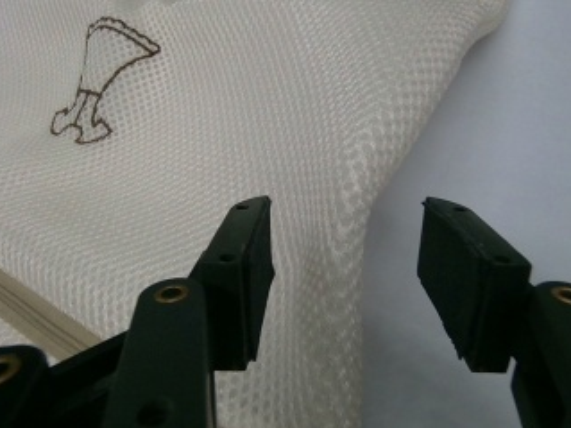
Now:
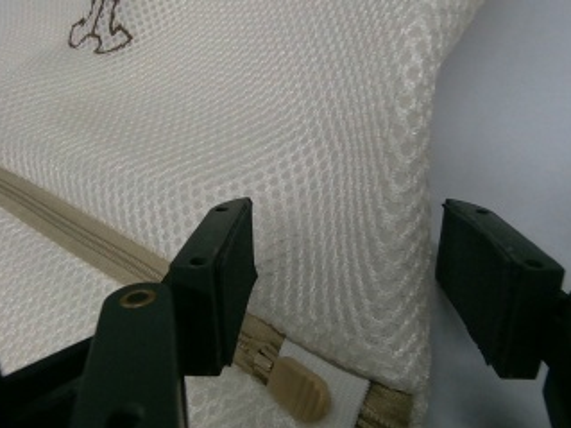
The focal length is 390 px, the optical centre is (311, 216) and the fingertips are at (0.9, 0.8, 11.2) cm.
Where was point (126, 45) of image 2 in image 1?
[106, 137]
